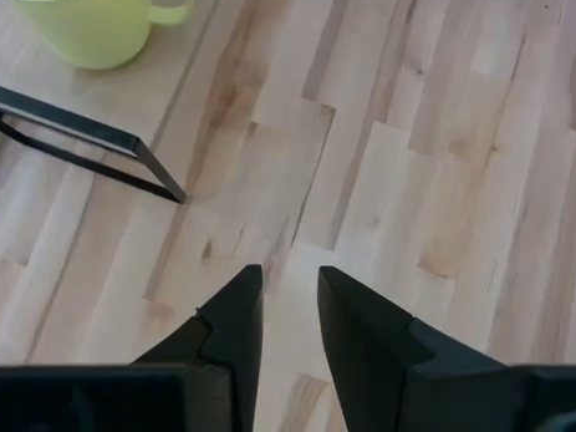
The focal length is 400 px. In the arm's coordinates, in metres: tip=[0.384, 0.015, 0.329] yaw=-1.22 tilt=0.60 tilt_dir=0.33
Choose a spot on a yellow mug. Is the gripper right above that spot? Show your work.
Yellow mug: at (92, 19)
Where the gripper would land: (262, 308)
Error right in the image: about -0.109 m
Error up in the image: about 0.169 m
Image right, in the arm's axes = (cos(yaw), sin(yaw)) = (cos(-1.22), sin(-1.22)) = (0.344, -0.939)
Image up, in the arm's axes = (-sin(yaw), cos(yaw)) = (0.939, 0.344)
Move = error right * image right + error up * image up = -0.109 * (0.344, -0.939) + 0.169 * (0.939, 0.344) = (0.121, 0.160) m
Goal = tip + move = (0.384, 0.015) + (0.121, 0.160) = (0.505, 0.175) m
Distance to move = sqrt(0.121^2 + 0.160^2) = 0.201 m
Lined up (within 0.02 m)? 0.201 >= 0.02, so no
